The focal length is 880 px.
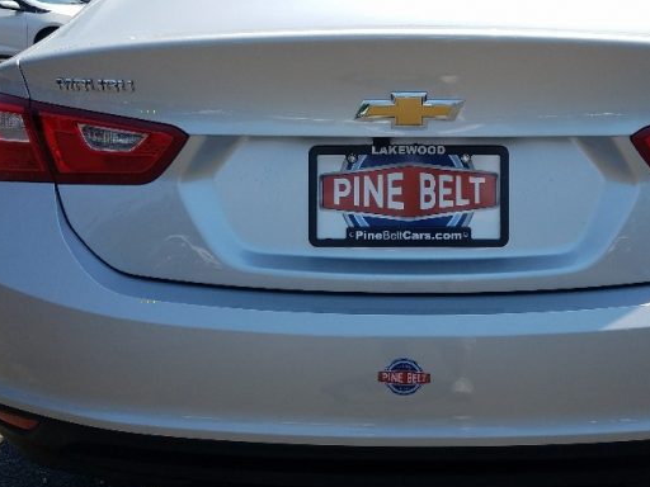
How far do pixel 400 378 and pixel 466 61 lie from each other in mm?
590

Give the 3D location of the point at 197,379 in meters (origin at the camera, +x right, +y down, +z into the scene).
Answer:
(-0.24, 0.25, 1.66)

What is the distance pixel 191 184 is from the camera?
5.52 ft

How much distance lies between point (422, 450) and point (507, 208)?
19.0 inches

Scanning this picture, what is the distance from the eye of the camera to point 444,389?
5.24 ft

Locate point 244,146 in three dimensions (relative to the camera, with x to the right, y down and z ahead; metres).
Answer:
(-0.15, -0.18, 1.66)

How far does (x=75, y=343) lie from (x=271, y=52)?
66 centimetres

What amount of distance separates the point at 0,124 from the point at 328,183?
67 cm

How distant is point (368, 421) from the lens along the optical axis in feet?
5.36

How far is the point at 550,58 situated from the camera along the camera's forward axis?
5.16ft

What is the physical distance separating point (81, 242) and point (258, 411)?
472mm

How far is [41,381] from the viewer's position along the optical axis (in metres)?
1.79

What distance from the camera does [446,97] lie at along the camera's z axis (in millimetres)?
1585

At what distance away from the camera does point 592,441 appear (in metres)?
1.62

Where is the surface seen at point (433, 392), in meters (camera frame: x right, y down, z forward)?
(0.20, 0.27, 1.60)

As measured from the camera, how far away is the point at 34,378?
70.6 inches

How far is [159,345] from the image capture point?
65.4 inches

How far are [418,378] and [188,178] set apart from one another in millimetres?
572
